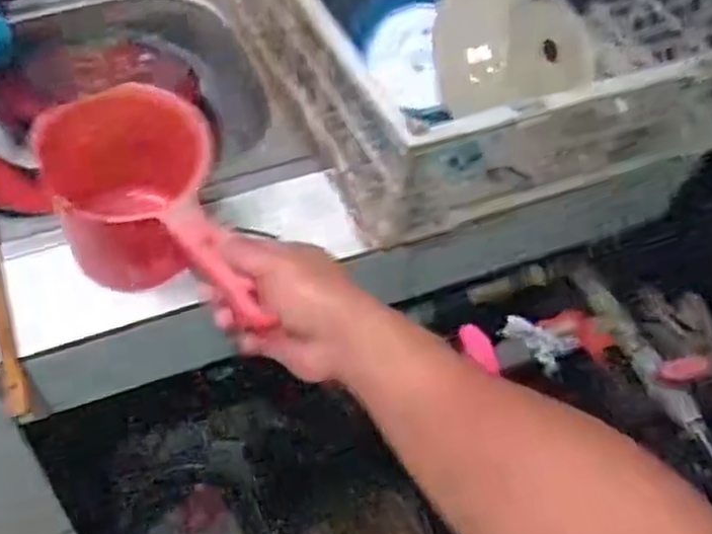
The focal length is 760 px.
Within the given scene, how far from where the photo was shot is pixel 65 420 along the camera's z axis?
1400 mm

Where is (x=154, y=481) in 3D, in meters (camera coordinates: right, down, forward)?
(-0.403, 0.427, 1.429)

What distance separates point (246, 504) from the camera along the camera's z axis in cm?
144.1

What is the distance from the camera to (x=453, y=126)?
66.2 centimetres

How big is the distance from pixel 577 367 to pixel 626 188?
208 mm

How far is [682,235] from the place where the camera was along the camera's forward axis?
95.0cm

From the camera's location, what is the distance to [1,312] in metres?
0.62

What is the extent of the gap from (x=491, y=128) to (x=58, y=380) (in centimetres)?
45.3

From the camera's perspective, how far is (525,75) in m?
0.75

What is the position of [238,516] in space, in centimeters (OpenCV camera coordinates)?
(-23.6, 49.0, 143.6)

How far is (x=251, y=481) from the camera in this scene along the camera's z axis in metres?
1.45

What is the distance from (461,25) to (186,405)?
0.97 meters

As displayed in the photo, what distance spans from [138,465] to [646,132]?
3.458 ft

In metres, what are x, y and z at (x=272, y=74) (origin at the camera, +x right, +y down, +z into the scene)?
(-0.100, -0.212, 0.866)

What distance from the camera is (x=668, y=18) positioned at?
87.9 centimetres

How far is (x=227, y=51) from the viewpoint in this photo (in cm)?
97.4

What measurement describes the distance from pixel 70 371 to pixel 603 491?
1.668 ft
